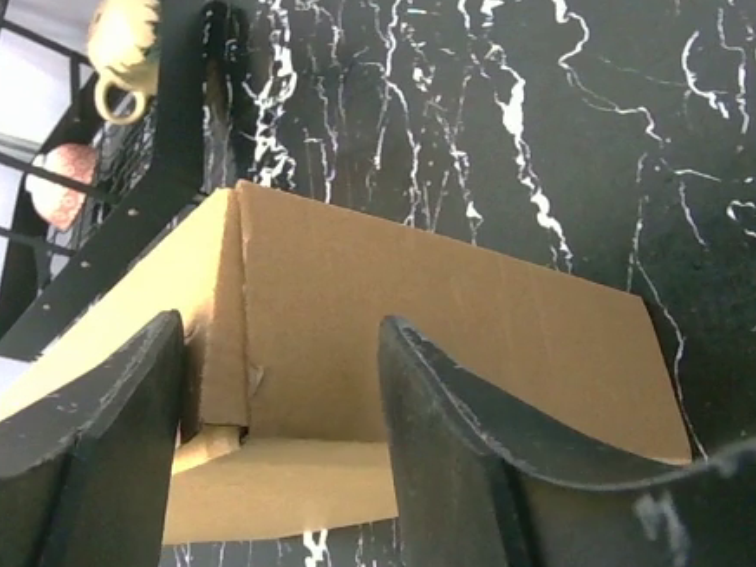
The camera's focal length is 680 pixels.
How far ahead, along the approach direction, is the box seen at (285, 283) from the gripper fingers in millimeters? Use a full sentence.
The forward offset of the box from the gripper's fingertips along the approach axis is 12 mm.

